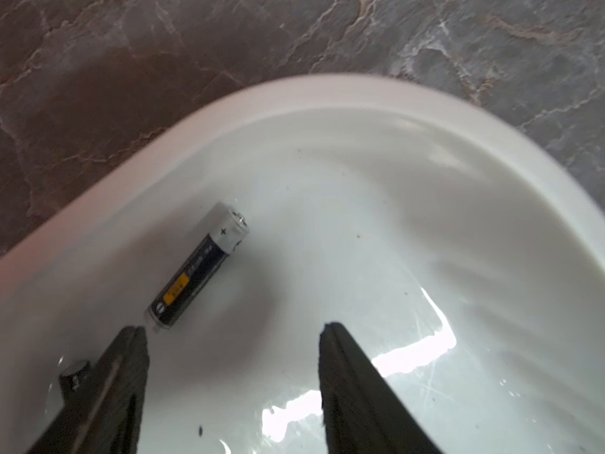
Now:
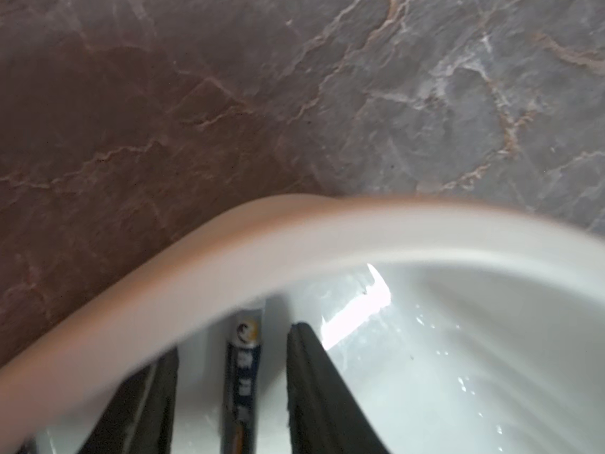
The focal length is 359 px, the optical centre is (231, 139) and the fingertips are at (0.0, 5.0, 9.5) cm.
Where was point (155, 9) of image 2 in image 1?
[181, 25]
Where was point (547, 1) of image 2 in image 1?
out of view
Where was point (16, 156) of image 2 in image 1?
[83, 139]
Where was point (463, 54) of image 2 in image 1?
[425, 38]
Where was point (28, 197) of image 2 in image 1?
[92, 169]
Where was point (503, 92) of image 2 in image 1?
[463, 65]
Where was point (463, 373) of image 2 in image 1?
[453, 303]
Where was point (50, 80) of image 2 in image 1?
[107, 81]
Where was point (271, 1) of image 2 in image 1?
[267, 12]
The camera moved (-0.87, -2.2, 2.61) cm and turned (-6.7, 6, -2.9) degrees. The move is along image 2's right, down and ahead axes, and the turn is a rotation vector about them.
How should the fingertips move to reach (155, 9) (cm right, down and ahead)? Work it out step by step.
Match in image 1: (181, 25)
Lens distortion: small
Without the rotation = (181, 25) rotated by (6.7, -6, 2.9) degrees = (146, -30)
Disparity in y = -30 - 9 = -39 px
Pixels from centre = -30 - 139 = -169 px
Depth = (focal length * move down - pixels from centre * move ahead) / disparity = (359 * (-2.2) - (-169) * 2.61) / (-39) = (-789.8 - (-441.09)) / (-39) = -348.71 / (-39) = 8.9 cm
Right of the camera ≈ -1.9 cm
Down from the camera ≈ -3.0 cm
From the fingertips = (right, down, depth) - fingertips = (-1.9, -3.0, 8.9) - (0.0, 5.0, 9.5) = (-1.9, -8.0, -0.6) cm
Between the fingers? no
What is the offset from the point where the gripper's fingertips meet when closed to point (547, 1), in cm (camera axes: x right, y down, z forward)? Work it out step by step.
Match in image 1: out of view, so can't triangulate
Depth by eye ≈ 9.9 cm
Right of the camera ≈ 8.7 cm
Down from the camera ≈ -3.6 cm
From the fingertips = (right, down, depth) - fingertips = (8.7, -3.6, 9.9) - (0.0, 5.0, 9.5) = (8.7, -8.6, 0.4) cm
Between the fingers? no
